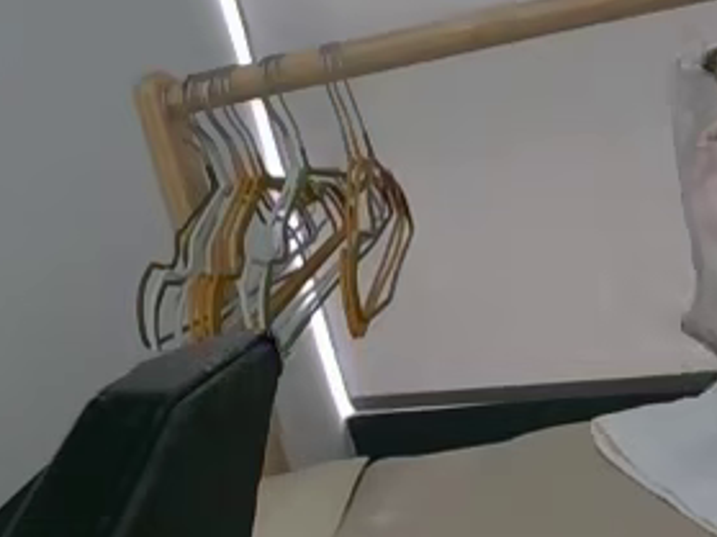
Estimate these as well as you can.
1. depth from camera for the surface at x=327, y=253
75.5 centimeters
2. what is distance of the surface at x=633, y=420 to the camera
72.0 centimeters
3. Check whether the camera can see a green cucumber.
nope
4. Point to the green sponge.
This photo doesn't show any green sponge.
